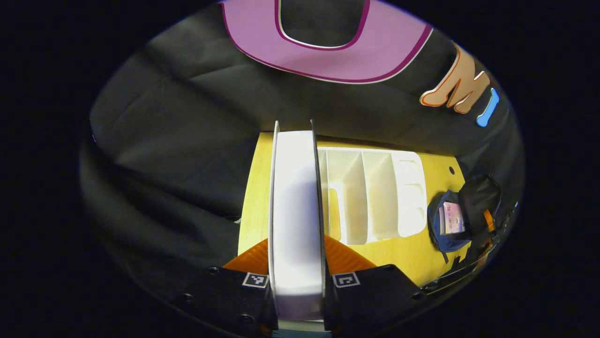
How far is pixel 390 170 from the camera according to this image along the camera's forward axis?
31.8 centimetres

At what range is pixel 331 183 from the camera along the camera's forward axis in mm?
444

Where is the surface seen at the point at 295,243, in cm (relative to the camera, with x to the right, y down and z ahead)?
(-0.3, 5.9, 9.4)

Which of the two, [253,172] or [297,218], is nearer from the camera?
[297,218]

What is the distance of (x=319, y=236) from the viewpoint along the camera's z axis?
96 millimetres

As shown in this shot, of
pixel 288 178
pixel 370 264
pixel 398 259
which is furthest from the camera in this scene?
pixel 398 259

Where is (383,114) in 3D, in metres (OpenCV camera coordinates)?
(0.206, -0.155, 0.300)

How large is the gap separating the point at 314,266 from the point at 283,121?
37.8 centimetres

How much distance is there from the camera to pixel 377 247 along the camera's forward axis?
1.157 feet

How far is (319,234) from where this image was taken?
97 millimetres

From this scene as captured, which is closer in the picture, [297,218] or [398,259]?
[297,218]

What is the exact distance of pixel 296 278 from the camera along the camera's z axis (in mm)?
77

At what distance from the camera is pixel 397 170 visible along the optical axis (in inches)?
11.78

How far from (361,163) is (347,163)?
4.4 centimetres

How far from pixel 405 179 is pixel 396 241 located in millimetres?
264

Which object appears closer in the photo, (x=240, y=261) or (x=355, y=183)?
(x=240, y=261)

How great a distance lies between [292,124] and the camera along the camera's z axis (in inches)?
15.60

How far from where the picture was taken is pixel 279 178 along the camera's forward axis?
0.393ft

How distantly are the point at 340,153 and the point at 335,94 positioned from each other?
5.69 inches

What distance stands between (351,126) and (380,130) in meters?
0.092

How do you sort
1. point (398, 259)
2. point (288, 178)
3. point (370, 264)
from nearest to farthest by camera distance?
1. point (370, 264)
2. point (288, 178)
3. point (398, 259)

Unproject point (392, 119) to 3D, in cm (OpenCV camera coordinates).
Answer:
(24.1, -15.1, 31.1)

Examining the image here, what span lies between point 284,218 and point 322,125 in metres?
0.341
